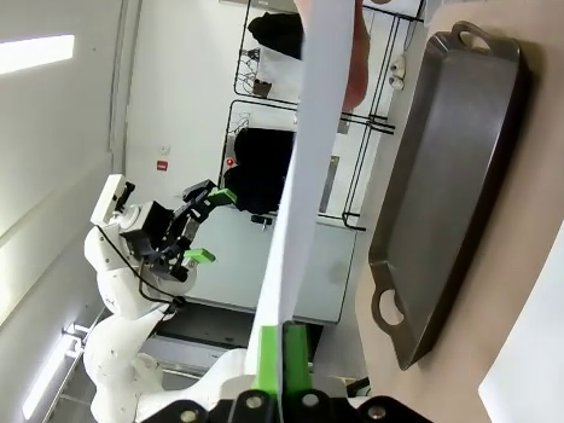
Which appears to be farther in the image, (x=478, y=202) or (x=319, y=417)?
(x=478, y=202)

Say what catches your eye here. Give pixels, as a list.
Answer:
- sheet (314,122)

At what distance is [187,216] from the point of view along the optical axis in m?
0.61

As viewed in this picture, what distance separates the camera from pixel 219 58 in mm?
4081

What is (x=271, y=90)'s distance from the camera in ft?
13.41

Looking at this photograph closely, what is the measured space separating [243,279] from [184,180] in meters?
1.33

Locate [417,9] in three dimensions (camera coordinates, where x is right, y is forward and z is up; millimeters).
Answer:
(1235, 3578, 1854)

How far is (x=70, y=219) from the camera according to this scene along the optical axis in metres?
3.65

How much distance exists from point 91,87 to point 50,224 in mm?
1266

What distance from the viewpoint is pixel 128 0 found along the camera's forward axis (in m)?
3.73

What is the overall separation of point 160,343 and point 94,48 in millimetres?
3398

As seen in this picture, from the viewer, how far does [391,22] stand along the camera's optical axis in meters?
3.78

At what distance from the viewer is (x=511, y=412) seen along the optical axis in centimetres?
30.3

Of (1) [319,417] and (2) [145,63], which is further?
(2) [145,63]

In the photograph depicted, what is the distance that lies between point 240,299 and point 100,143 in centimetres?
242.1

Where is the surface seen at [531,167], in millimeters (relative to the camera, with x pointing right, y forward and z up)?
(226, 350, 41)

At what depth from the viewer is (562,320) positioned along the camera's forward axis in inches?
10.77

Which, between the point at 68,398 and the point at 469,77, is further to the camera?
the point at 68,398
